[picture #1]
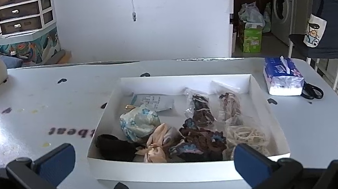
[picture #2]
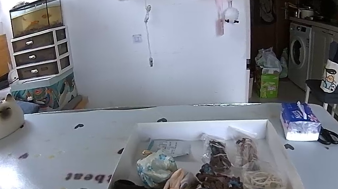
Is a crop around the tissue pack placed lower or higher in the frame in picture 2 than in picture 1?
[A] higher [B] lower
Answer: [B]
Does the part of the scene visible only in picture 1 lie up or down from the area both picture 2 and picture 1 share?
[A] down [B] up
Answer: [A]
